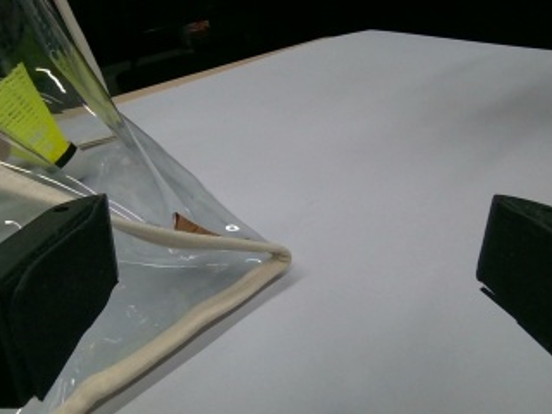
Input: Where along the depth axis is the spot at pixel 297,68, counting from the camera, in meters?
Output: It's about 0.500 m away.
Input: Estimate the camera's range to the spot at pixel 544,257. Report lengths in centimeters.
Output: The depth is 7.5 cm.
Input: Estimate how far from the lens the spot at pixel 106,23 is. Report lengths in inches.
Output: Maybe 53.2 in.
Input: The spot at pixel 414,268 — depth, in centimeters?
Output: The depth is 19.5 cm.
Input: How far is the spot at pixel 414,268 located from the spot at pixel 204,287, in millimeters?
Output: 109 mm
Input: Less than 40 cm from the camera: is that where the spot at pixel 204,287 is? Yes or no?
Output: Yes.
